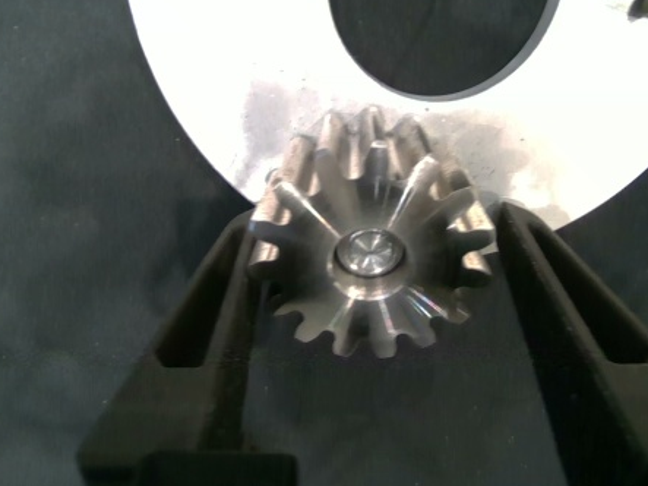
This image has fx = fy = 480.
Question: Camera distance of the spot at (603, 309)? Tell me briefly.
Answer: Seen from the camera, the spot at (603, 309) lies at a depth of 8.8cm.

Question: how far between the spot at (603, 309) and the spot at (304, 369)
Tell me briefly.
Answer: The Euclidean distance from the spot at (603, 309) to the spot at (304, 369) measures 9.9cm.

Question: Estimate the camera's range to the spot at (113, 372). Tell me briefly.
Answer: Looking through the camera, the spot at (113, 372) is about 16.5cm away.

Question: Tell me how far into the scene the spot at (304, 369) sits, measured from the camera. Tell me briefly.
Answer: The spot at (304, 369) sits 16.0cm from the camera.

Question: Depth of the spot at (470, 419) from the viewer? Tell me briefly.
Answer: In camera coordinates, the spot at (470, 419) has a depth of 16.8cm.

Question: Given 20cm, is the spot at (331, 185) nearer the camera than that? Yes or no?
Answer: yes

